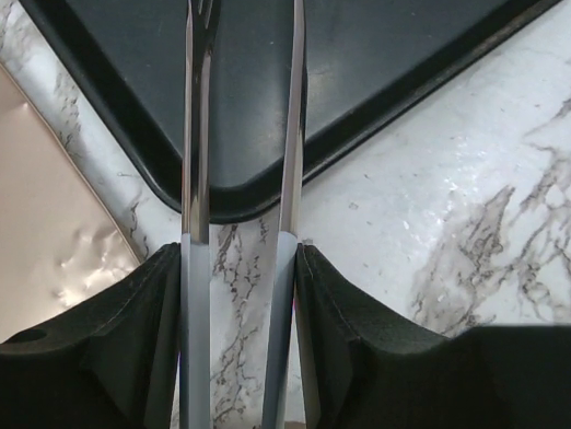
Can you confirm the jaws are lined up with the black tray at 405,9 to within 4 cm? (Y/N)
N

Forward gap along the gripper's axis between gripper tips and the black tray at 405,9?
Around 12.1 cm forward.

